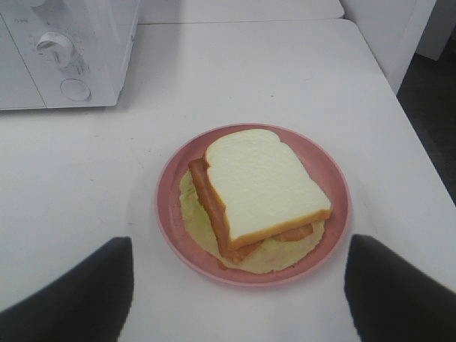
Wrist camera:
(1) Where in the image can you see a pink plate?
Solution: (174, 226)
